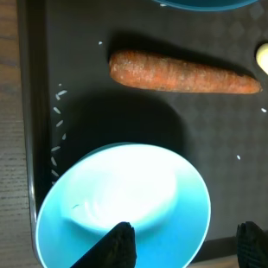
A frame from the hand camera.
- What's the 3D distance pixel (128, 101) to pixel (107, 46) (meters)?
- 0.043 meters
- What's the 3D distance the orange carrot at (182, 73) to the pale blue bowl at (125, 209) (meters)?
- 0.122 meters
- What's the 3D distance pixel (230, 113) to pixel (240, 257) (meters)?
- 0.173 meters
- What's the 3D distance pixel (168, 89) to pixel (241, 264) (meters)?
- 0.142 meters
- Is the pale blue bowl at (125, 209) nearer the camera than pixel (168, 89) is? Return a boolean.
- false
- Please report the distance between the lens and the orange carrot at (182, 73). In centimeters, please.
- 20.1 centimeters
